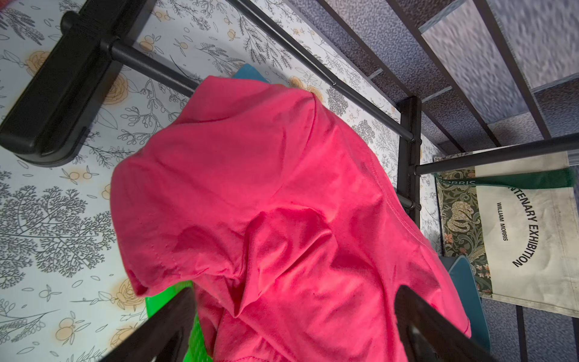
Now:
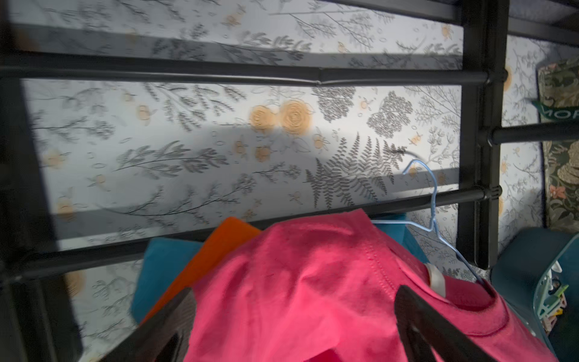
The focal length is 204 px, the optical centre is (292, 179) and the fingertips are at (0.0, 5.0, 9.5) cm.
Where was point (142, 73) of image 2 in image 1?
[248, 9]
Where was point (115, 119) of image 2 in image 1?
[213, 24]
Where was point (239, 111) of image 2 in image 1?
[285, 72]
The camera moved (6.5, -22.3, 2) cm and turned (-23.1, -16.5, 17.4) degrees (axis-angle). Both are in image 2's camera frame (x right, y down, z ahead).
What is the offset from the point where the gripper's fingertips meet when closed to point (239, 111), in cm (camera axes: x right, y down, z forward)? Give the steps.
Same point in image 1: (285, 72)
Lens distortion: small
Corrected for the turn = (285, 72) rotated by (23.1, 16.5, -17.4) degrees = (292, -71)
Parallax in y = -71 - 111 = -182 px
Pixels from centre = -71 - 179 = -250 px
Depth = (focal length · move down - pixels from centre · move ahead) / parallax = (204 · (-22.3) - (-250) · 2) / (-182) = (-4549.2 - (-500)) / (-182) = -4049.2 / (-182) = 22.2 cm
Right of the camera ≈ -5.8 cm
Down from the camera ≈ -7.0 cm
Offset = (right, down, depth) - fingertips = (-5.8, -7.0, 22.2) - (0.0, 5.0, 9.5) = (-5.8, -12.0, 12.7) cm
Is that point where the fingertips would close? no
